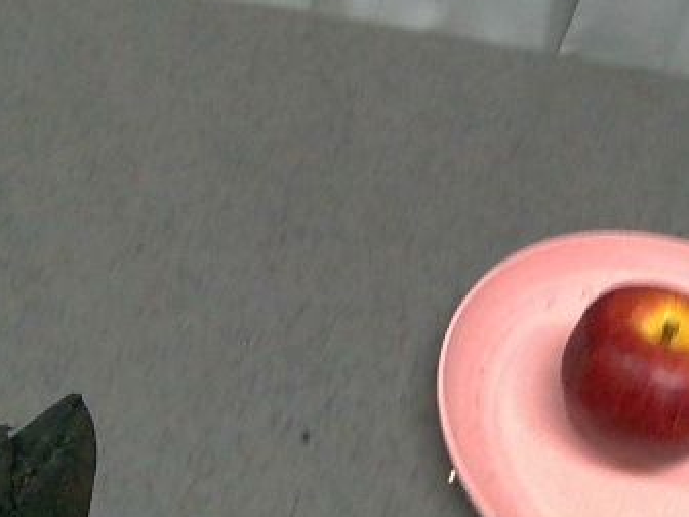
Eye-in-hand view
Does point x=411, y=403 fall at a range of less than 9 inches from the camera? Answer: No.
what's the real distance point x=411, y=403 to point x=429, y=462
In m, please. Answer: Around 0.034 meters, point to point.
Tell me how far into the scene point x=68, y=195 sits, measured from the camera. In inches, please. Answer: About 19.9 inches from the camera.
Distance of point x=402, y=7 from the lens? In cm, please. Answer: The camera is 66.2 centimeters from point x=402, y=7.
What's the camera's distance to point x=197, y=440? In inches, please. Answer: It's about 15.3 inches away.
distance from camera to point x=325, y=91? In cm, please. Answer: 59.7 centimeters.
